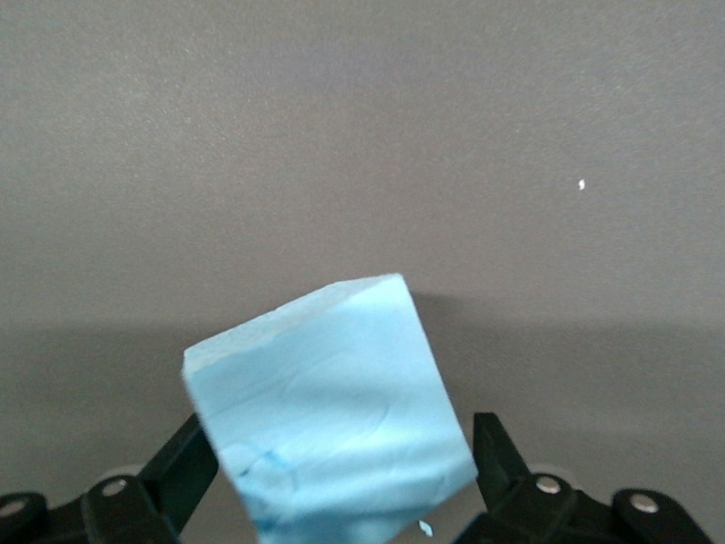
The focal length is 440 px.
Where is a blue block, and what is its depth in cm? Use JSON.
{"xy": [321, 399], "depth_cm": 11.2}
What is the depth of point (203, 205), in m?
0.165
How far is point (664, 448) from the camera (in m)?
0.172
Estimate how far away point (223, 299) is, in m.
0.169
